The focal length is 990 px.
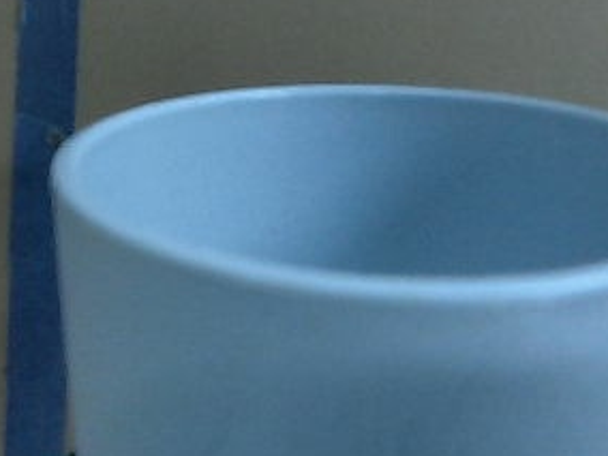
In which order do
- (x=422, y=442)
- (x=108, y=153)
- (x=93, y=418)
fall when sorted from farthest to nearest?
1. (x=108, y=153)
2. (x=93, y=418)
3. (x=422, y=442)

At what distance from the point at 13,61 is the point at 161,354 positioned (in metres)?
0.075

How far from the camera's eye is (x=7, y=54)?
16.5 centimetres

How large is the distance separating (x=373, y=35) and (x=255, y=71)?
0.022m

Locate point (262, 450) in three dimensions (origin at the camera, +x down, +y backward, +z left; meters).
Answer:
(0.022, -0.103, 0.004)

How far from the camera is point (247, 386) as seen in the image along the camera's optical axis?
4.12 inches

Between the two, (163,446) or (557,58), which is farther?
(557,58)

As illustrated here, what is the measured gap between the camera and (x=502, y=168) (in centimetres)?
17.3

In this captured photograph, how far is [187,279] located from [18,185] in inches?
2.51

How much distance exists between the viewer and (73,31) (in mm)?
166

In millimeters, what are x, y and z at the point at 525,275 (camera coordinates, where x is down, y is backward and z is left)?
(8, -173, -38)

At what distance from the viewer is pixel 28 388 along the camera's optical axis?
17.0cm

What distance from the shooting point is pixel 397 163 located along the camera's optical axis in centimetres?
17.0

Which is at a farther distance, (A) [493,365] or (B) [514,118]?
(B) [514,118]

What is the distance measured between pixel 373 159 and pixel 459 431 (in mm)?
72

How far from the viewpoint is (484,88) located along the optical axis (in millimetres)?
174

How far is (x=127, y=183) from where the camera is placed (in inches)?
6.35

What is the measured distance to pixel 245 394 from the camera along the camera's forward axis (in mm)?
105

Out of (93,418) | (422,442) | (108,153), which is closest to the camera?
(422,442)

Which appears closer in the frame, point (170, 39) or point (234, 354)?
point (234, 354)

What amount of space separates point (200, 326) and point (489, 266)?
75 millimetres

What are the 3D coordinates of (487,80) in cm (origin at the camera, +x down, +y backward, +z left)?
(-2.6, -17.4, -3.2)
